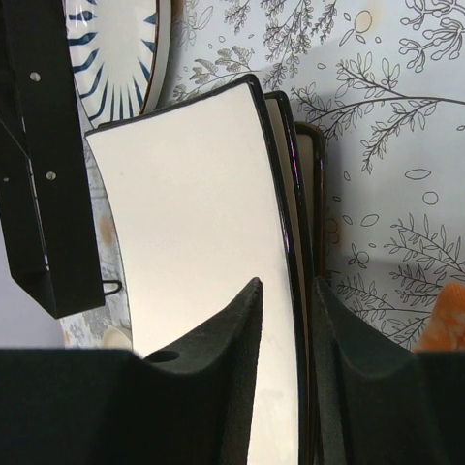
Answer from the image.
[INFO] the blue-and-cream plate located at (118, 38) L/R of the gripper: Left
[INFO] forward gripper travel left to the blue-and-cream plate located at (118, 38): 255 mm
